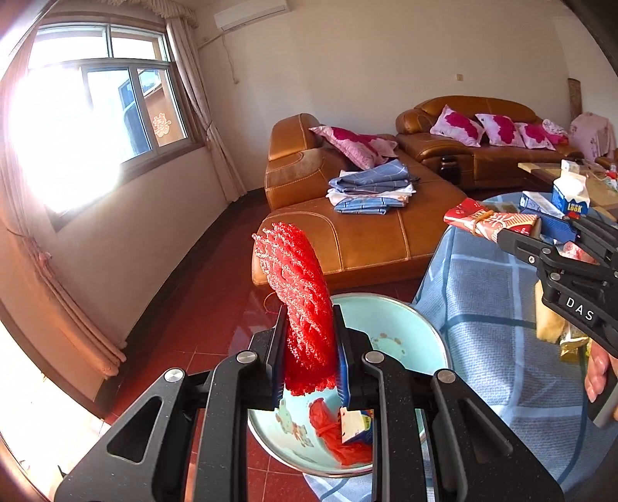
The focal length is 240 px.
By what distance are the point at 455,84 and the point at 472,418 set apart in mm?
3134

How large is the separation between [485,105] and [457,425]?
2.98 metres

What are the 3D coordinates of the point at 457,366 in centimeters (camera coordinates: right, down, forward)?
(15.3, 11.7, 19.2)

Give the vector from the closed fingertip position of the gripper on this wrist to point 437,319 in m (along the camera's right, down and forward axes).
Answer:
(0.165, 0.050, 0.138)

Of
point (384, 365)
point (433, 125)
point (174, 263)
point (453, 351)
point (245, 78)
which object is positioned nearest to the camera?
point (384, 365)

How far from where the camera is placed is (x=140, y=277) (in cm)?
126.7

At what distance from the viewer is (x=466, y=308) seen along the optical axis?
221 mm

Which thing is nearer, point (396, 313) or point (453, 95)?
point (396, 313)

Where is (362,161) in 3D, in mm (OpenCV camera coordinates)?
(327, -565, 1377)

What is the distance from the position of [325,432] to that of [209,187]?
2425 mm

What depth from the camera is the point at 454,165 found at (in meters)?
1.53

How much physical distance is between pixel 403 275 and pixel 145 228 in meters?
1.60

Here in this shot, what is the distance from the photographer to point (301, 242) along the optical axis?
143mm

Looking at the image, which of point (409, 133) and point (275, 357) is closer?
point (275, 357)

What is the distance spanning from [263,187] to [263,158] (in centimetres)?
35.1

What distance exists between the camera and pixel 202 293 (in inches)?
57.94

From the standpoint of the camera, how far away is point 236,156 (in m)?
2.56

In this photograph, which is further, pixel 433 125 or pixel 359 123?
pixel 359 123

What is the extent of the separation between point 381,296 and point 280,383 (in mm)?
231

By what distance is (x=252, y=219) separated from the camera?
2.33 meters

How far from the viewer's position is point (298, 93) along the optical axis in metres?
2.15

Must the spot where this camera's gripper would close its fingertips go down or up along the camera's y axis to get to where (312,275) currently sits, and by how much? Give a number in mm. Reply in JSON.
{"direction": "up", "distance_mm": 24}

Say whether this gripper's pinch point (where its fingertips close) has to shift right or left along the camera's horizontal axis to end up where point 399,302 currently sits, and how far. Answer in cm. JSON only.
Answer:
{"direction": "right", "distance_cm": 11.0}

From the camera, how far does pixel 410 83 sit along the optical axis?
1.95m

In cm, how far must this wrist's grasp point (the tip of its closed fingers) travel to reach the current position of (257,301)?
122.6

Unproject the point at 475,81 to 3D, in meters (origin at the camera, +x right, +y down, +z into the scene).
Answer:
(1.961, -2.033, 1.729)

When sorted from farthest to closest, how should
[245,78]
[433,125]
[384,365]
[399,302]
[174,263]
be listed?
[245,78]
[433,125]
[174,263]
[399,302]
[384,365]
